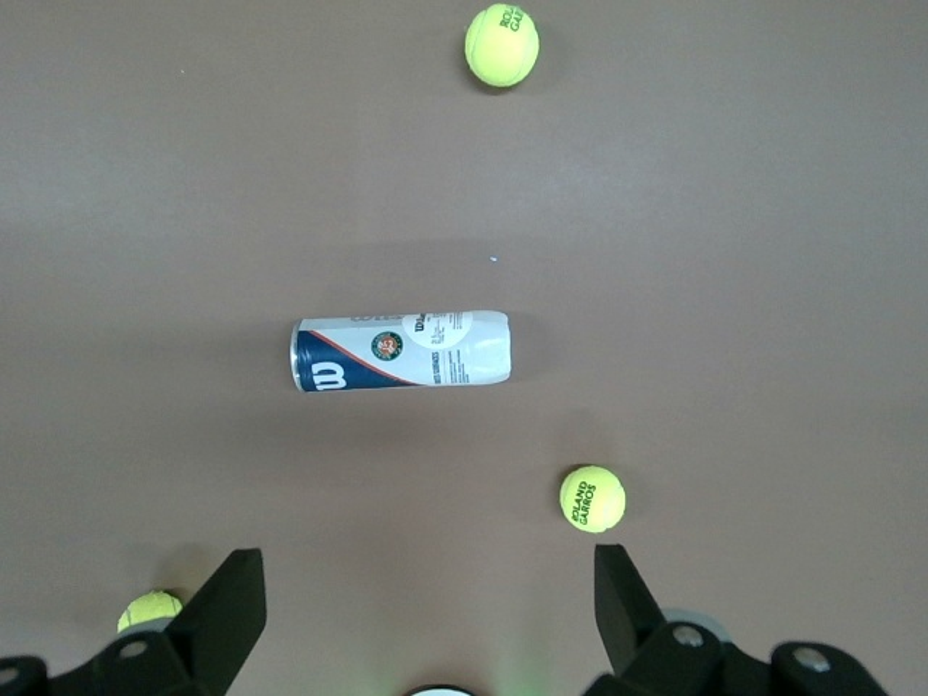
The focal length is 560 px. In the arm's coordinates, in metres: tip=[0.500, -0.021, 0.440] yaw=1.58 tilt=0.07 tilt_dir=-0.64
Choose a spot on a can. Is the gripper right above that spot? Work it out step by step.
Can: at (453, 348)
Going straight down, the gripper lands at: (468, 345)
Error right in the image ≈ -0.014 m
Error up in the image ≈ -0.003 m
Image right, in the arm's axes = (cos(yaw), sin(yaw)) = (cos(1.58), sin(1.58)) = (-0.009, 1.000)
Image up, in the arm's axes = (-sin(yaw), cos(yaw)) = (-1.000, -0.009)
Move = error right * image right + error up * image up = -0.014 * (-0.009, 1.000) + (-0.003) * (-1.000, -0.009) = (0.003, -0.014) m
Target = tip + move = (0.500, -0.021) + (0.003, -0.014) = (0.503, -0.035) m
Distance to move = sqrt(0.003^2 + (-0.014)^2) = 0.014 m
Lined up (within 0.02 m)? 0.014 < 0.02, so yes
